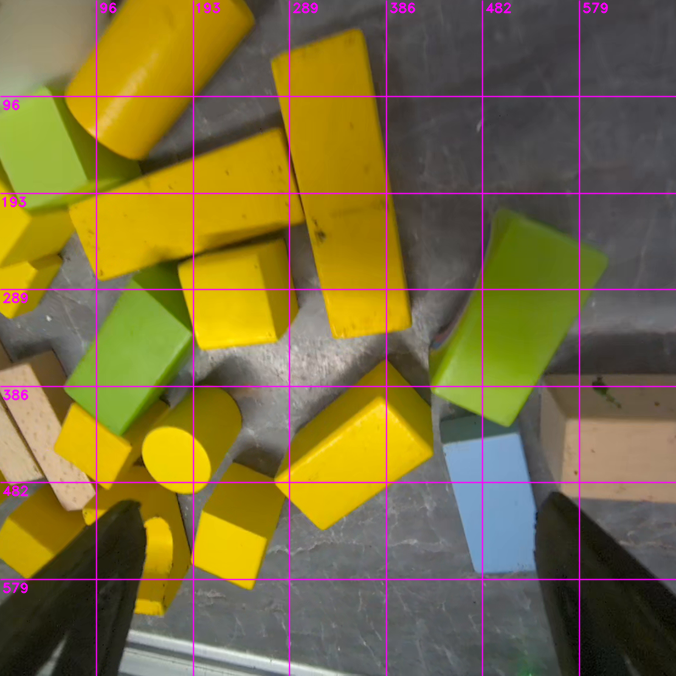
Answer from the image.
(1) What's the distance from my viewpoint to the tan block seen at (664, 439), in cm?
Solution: 12.5
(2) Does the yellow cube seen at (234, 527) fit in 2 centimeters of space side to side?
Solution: No.
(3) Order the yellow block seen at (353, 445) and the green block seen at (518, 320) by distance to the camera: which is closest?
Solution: green block
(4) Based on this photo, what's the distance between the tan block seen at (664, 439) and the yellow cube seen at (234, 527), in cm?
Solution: 15.7
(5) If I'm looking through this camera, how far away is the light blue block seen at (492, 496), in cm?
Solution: 15.9
